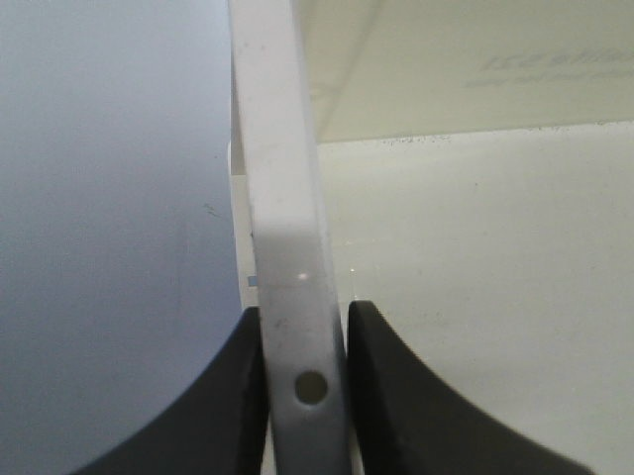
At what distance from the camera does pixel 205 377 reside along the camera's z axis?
0.275 ft

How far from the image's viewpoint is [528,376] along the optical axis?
30.4cm

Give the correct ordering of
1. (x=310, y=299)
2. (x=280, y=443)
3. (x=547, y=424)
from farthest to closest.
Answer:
(x=547, y=424)
(x=310, y=299)
(x=280, y=443)

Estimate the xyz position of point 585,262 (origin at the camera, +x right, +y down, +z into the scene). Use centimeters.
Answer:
(18.8, 3.3, 33.0)

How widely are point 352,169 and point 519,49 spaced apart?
0.127m

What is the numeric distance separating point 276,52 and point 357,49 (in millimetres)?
117

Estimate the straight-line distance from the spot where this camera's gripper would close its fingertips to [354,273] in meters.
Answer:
0.193

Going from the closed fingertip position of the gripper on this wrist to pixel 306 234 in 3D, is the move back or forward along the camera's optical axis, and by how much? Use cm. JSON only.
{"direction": "back", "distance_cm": 2.4}

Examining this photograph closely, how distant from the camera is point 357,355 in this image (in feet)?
0.302

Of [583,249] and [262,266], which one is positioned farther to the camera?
[583,249]

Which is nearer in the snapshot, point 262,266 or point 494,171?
point 262,266

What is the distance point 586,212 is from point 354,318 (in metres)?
0.299

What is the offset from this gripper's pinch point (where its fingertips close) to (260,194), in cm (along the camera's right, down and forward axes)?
(-0.9, -3.4, -2.2)

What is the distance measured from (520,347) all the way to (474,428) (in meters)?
0.272

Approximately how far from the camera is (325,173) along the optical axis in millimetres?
330

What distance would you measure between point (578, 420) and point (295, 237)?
0.952 ft

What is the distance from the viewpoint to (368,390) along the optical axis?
8.1 centimetres

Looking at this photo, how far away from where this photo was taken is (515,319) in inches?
12.34

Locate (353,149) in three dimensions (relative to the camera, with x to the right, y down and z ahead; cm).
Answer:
(3.3, -4.4, 33.5)

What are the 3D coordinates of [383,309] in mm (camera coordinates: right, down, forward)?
(49, 60, 306)

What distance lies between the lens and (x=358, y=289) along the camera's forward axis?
12.13 inches

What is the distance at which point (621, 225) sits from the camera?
1.112 ft

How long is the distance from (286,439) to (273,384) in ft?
0.053

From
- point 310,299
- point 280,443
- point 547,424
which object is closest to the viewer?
point 280,443

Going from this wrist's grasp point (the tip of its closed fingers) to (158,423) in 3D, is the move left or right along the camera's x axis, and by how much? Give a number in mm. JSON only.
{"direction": "left", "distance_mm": 21}

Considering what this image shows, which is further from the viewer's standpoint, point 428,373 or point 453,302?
point 453,302

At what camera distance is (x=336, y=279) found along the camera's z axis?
310 millimetres
